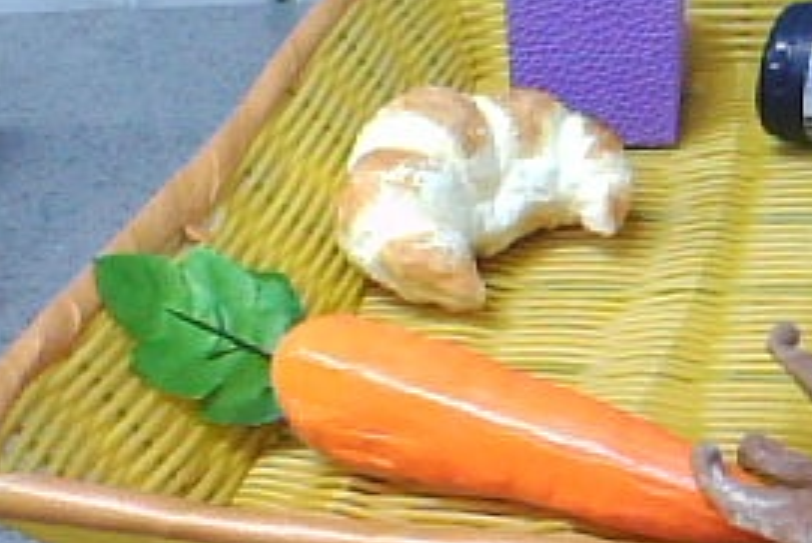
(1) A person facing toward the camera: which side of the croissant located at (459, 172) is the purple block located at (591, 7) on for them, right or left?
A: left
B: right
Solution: A
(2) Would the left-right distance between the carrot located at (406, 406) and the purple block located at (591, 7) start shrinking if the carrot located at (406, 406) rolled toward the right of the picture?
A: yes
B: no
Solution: A
